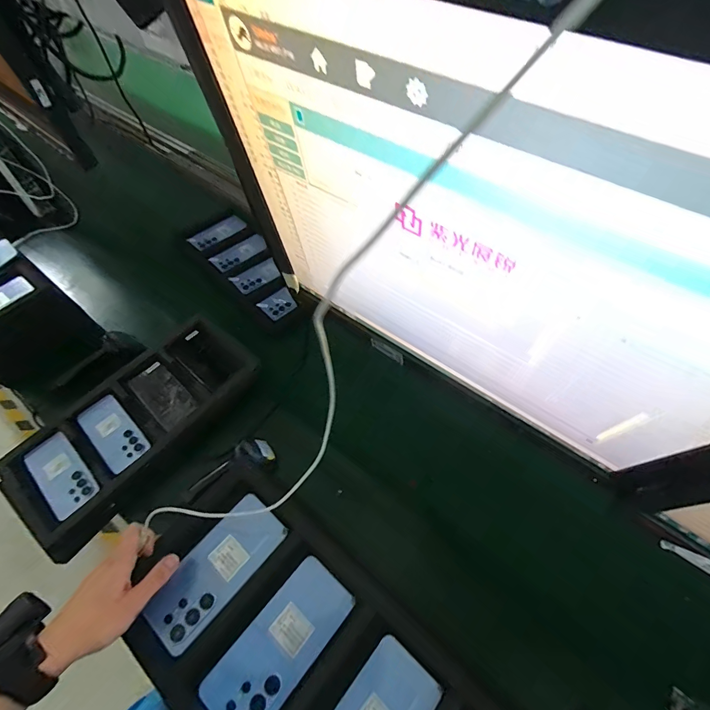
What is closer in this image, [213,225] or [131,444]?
[131,444]

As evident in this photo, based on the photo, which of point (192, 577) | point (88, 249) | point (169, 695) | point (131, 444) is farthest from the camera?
point (88, 249)

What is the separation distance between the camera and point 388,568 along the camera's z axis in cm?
45.4

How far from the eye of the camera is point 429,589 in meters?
0.440

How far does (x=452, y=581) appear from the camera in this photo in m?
0.444

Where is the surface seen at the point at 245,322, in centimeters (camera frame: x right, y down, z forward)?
(-28.5, -8.5, 98.0)

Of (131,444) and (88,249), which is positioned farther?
(88,249)

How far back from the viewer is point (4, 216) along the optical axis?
1.075m

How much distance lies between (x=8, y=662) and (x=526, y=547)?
51.6 cm

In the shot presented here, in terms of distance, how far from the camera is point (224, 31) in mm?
194

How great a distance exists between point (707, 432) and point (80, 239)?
1251 mm

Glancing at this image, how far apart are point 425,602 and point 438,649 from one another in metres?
0.044

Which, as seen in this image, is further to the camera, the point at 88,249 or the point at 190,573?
the point at 88,249

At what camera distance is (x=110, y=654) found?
2.498 feet

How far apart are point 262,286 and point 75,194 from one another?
0.463 m

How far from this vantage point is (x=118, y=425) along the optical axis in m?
0.756

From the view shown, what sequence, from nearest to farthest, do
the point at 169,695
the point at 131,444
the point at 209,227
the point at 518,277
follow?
1. the point at 518,277
2. the point at 169,695
3. the point at 131,444
4. the point at 209,227

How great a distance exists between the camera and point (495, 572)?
1.440 ft

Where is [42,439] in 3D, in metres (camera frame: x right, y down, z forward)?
(-0.606, 0.164, 0.733)

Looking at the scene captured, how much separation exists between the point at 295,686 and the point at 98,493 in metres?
0.499

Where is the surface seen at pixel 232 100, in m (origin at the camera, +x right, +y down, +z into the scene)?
(-0.076, -0.159, 0.234)

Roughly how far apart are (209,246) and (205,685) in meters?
1.006

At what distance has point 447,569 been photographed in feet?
1.478
